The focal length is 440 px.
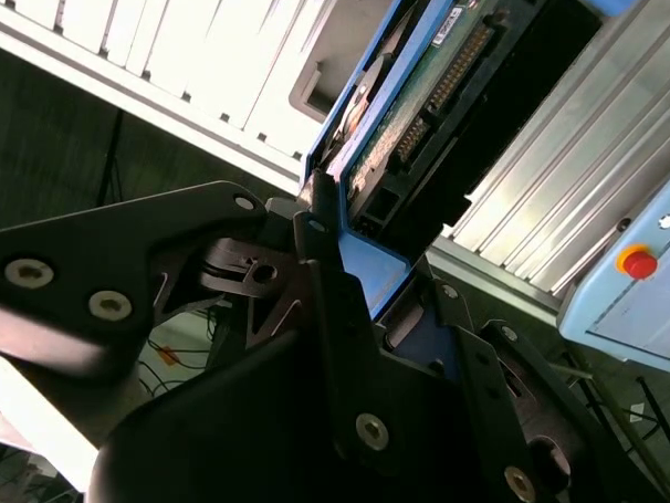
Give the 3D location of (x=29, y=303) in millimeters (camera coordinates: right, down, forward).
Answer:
(-45, 8, 62)

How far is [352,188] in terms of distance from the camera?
5.83 inches

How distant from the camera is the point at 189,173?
51.12 inches

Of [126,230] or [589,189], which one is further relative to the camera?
[589,189]

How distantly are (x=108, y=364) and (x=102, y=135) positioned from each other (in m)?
1.375

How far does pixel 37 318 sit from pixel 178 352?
1.586 meters

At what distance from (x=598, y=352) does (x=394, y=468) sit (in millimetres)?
2018

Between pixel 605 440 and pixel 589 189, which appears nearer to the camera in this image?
pixel 605 440

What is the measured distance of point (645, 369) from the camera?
71.40 inches

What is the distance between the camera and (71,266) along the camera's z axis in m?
0.071

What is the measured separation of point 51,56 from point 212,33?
0.493ft

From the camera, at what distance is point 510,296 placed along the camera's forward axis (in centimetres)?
55.0

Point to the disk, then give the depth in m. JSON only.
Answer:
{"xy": [407, 123], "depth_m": 0.124}

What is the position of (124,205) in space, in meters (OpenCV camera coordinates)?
(-0.043, -0.010, 0.089)

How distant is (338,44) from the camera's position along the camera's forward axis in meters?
0.388

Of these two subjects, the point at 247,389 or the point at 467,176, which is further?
the point at 467,176

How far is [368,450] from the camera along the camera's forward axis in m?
0.064

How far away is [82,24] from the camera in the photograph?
37.8 cm
